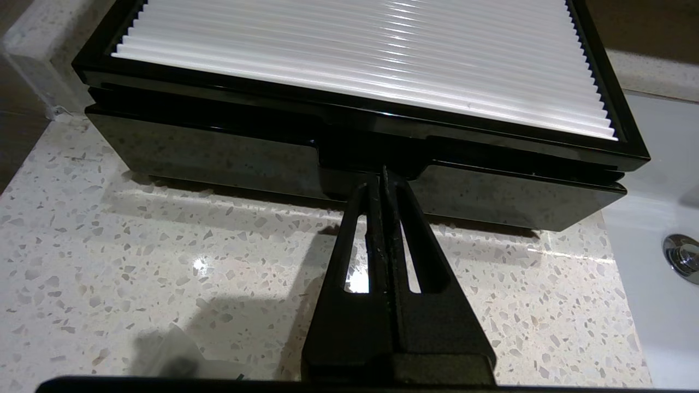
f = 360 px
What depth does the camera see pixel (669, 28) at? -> 11.7 in
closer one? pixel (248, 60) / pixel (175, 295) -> Pixel (248, 60)
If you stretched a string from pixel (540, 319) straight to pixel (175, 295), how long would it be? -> 6.6 in
